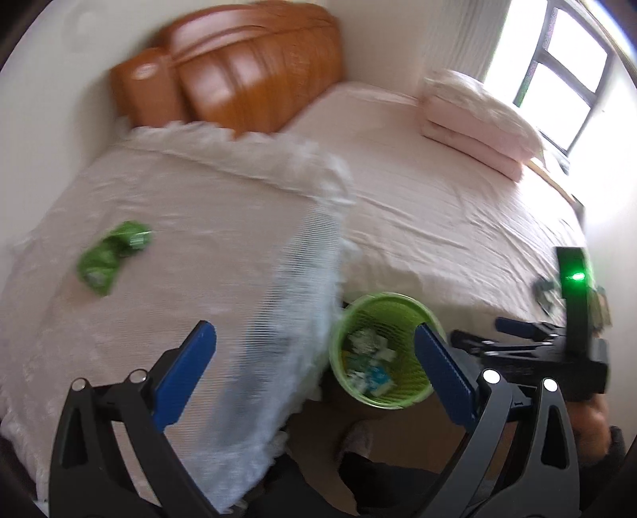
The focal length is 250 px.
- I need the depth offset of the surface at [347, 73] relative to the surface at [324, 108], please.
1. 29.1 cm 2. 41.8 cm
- 1
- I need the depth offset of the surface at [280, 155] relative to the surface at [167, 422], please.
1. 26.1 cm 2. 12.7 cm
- 1
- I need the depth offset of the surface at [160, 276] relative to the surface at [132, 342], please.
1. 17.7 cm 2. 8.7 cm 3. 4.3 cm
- 3
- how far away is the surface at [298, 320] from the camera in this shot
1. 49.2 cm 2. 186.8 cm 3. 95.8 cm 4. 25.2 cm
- 4
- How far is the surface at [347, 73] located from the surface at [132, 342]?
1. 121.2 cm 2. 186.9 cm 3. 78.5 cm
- 2
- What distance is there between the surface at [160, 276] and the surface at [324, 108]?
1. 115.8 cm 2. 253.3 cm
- 1
